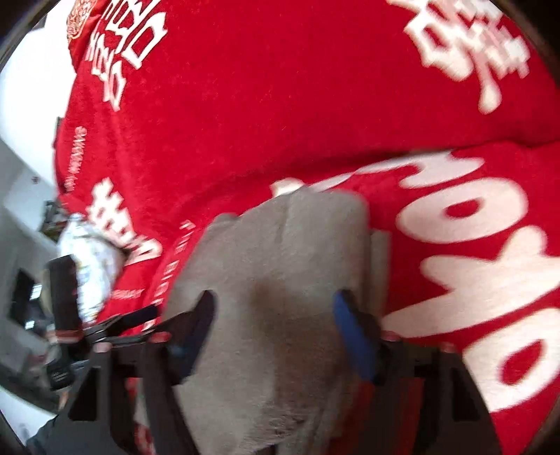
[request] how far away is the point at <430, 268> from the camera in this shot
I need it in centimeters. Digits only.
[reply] 12.9
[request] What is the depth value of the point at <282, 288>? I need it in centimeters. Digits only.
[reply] 14.4
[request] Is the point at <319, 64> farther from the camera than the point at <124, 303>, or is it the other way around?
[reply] point at <124, 303>
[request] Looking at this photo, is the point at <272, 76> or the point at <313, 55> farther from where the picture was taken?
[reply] point at <272, 76>
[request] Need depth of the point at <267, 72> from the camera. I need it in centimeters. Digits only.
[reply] 16.3
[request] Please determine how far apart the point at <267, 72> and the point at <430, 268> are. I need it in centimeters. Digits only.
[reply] 22.3
